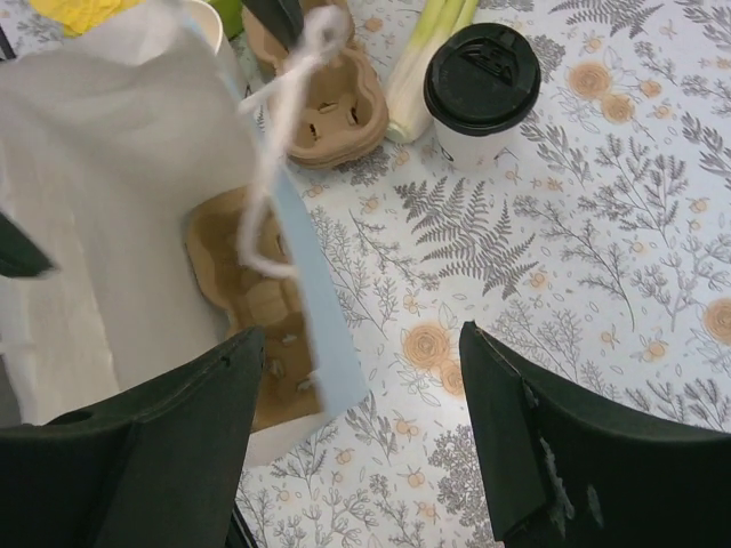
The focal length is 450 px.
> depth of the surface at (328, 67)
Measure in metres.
0.429
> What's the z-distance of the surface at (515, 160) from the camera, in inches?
17.6
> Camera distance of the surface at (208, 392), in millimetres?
99
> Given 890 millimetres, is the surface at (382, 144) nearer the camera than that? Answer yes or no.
yes
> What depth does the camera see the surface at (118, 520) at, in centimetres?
6.6
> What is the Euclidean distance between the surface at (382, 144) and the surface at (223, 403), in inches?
15.9
